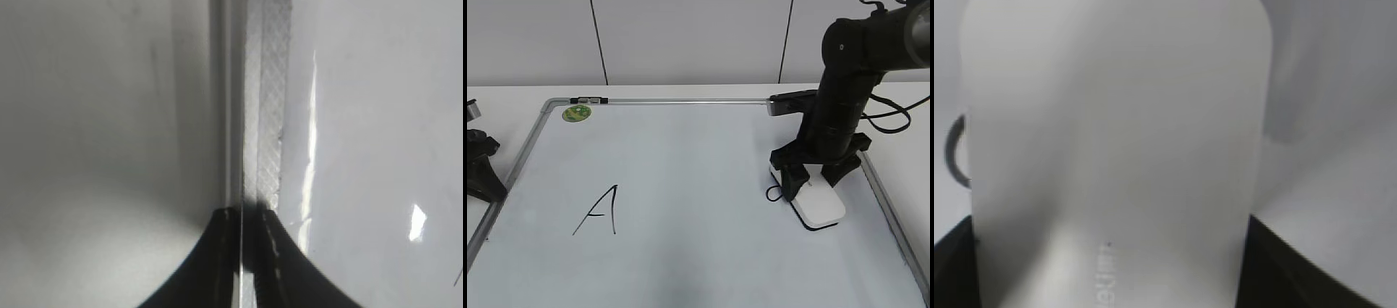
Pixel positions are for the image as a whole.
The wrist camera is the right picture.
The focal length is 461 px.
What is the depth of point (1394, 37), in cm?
11.7
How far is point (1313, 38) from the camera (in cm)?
11.9
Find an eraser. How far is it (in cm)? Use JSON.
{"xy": [1112, 147], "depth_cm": 10.2}
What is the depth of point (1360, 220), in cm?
13.7
